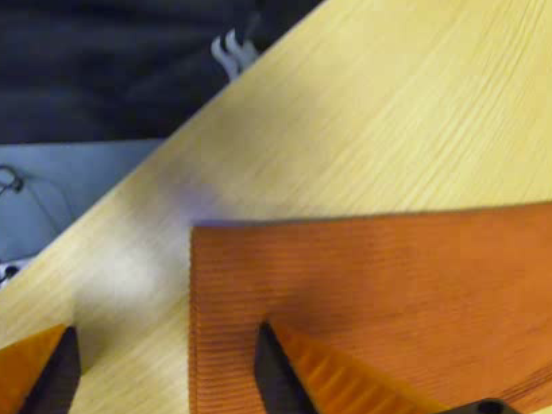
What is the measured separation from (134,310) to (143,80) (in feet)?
2.204

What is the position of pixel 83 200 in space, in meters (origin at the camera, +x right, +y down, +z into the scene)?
(-0.378, -0.010, 0.790)

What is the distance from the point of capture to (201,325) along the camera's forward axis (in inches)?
5.43

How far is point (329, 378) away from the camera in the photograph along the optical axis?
0.112 meters

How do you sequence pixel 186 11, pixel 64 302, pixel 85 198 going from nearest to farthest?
1. pixel 64 302
2. pixel 186 11
3. pixel 85 198

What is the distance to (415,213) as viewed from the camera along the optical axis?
6.49 inches

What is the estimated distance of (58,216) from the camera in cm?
77.8

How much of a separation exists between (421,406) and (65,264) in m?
0.118

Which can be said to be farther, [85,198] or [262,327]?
[85,198]

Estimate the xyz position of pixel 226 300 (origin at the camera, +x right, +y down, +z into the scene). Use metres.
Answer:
(-0.015, 0.035, 0.141)

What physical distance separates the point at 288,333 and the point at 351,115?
9.1 cm

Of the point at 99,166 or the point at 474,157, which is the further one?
the point at 99,166

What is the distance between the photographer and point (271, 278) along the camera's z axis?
14.5 centimetres

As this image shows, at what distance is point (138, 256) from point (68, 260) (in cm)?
2.4

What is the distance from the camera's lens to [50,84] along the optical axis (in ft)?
2.125

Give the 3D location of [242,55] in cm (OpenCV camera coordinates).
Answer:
(-5.1, -29.6, 70.5)

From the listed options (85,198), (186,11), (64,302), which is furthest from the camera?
(85,198)

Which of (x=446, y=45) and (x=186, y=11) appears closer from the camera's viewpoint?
(x=446, y=45)

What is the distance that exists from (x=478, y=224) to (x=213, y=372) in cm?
12.4

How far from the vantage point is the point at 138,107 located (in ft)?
2.452

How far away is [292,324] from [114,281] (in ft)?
0.208

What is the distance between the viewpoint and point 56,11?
0.488m

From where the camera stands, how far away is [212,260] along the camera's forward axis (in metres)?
0.139
